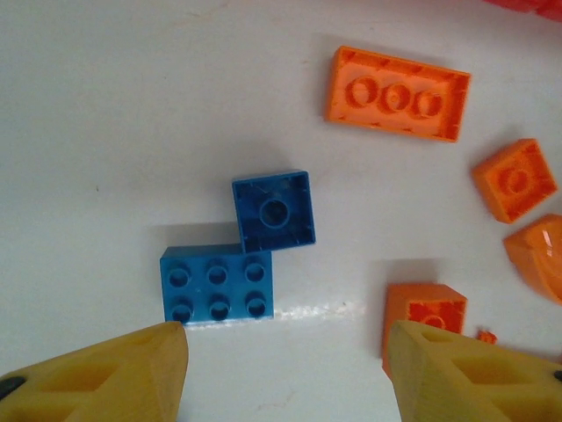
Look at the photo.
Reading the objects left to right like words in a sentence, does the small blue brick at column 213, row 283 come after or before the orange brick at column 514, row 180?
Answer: before
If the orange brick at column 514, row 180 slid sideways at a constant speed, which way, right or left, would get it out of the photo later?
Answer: left
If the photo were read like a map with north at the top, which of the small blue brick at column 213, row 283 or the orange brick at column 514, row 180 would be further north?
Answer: the orange brick
